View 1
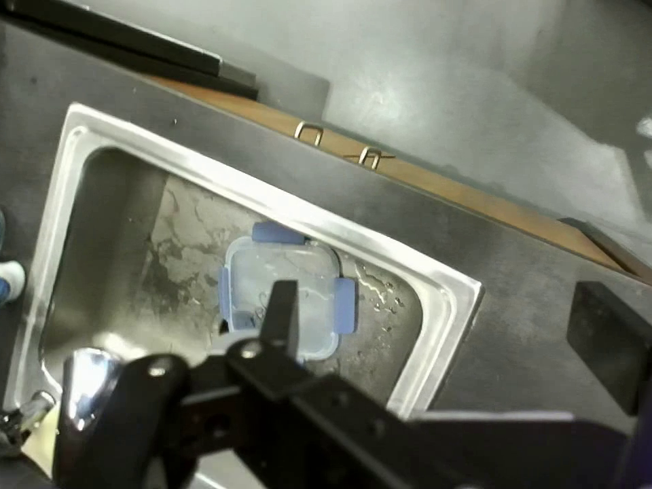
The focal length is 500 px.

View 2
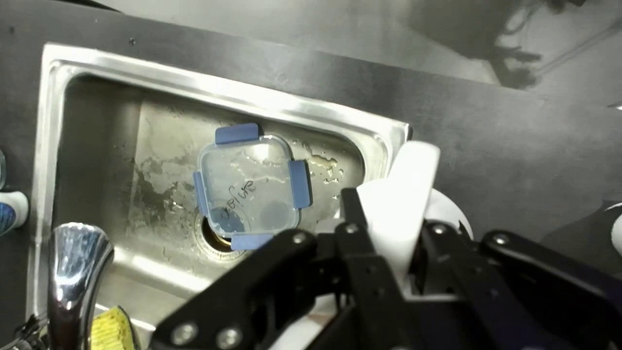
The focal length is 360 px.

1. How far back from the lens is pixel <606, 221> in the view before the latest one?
123 centimetres
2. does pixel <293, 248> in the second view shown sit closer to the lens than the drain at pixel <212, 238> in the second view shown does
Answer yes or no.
yes
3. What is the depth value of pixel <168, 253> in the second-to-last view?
78 centimetres
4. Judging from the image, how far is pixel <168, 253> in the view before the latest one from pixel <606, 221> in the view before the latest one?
105 centimetres
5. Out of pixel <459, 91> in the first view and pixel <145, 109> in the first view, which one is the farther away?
pixel <459, 91> in the first view
